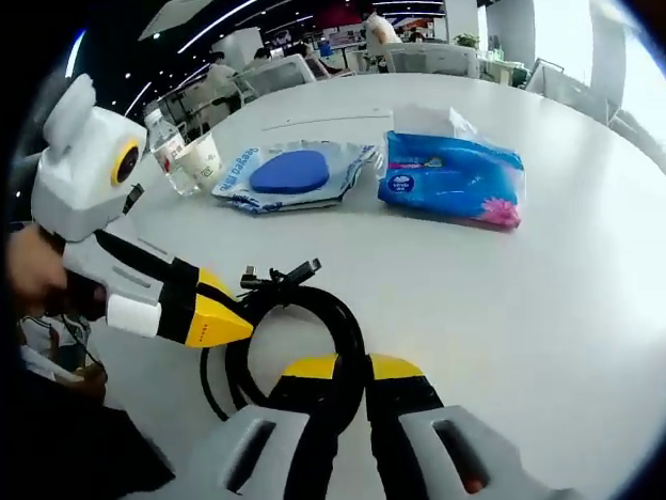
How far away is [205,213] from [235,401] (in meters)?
0.268

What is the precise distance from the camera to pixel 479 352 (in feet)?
0.384

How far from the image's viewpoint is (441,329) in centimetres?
13.5

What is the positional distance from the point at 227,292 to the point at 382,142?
0.281 meters

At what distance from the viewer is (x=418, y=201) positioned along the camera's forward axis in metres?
0.187

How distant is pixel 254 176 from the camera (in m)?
0.291

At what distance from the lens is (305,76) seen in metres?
0.831

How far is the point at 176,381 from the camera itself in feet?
0.486

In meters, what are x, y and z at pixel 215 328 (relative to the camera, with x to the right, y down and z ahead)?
(-0.072, 0.047, 0.118)

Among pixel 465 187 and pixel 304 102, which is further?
pixel 304 102

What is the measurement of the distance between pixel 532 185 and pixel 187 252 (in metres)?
0.449

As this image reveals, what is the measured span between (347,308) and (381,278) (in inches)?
1.51

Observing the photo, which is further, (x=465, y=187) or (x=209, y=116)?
(x=209, y=116)

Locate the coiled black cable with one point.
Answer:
[298,325]

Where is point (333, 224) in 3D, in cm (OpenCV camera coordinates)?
(0.1, -2.4, 21.6)

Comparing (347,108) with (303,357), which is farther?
(347,108)

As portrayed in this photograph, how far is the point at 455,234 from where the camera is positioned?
0.177 meters

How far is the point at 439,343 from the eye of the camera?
0.129m

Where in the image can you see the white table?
[565,303]
